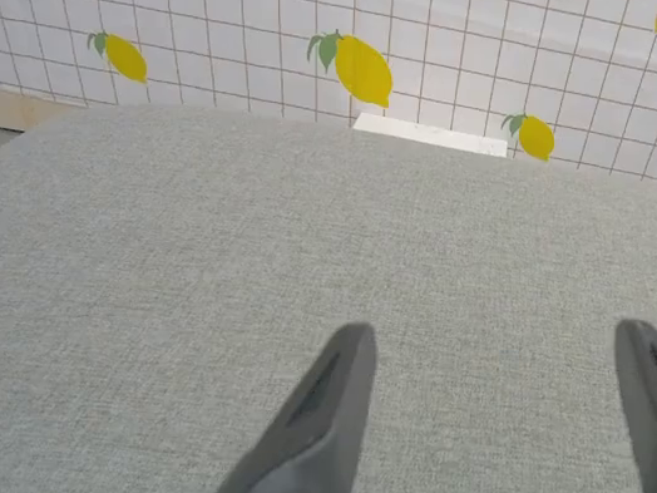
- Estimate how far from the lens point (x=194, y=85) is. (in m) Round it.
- 0.90 m
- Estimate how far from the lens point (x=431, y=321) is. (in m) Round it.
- 0.25 m
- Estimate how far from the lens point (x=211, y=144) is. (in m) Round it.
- 0.37 m
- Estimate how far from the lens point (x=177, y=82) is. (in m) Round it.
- 0.90 m
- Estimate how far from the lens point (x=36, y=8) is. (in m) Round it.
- 0.89 m
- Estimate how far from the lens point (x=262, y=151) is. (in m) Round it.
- 0.36 m
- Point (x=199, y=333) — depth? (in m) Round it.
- 0.24 m
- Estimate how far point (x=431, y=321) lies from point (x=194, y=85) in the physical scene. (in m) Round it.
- 0.72 m
